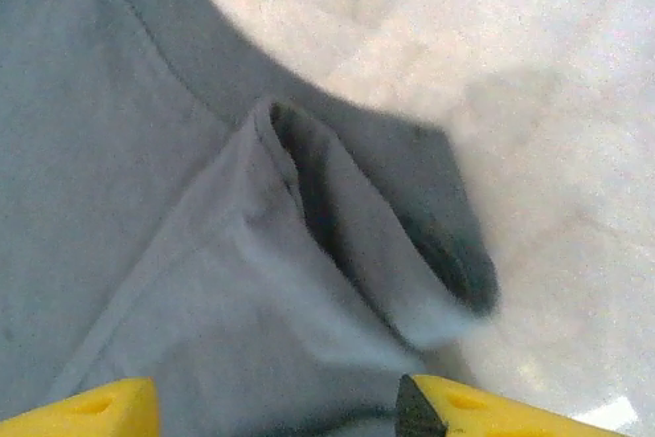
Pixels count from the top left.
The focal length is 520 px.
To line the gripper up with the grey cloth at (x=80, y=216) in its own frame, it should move 0.080 m to the left and 0.022 m down.
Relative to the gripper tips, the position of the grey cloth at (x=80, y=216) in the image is higher.
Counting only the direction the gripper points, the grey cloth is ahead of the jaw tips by 0.115 m.
